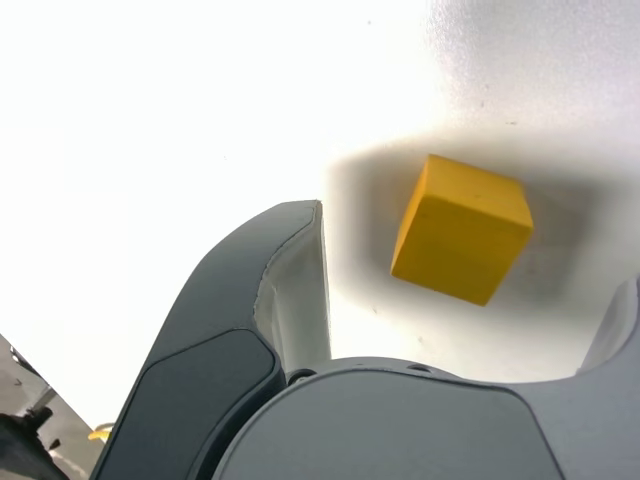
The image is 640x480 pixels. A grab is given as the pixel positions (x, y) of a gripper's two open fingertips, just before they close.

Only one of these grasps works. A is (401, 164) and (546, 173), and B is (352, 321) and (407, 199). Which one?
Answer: A

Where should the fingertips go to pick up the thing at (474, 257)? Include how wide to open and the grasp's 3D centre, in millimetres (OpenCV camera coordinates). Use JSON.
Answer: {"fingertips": [[379, 231], [544, 198]], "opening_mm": 69, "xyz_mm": [60, -11, 170]}

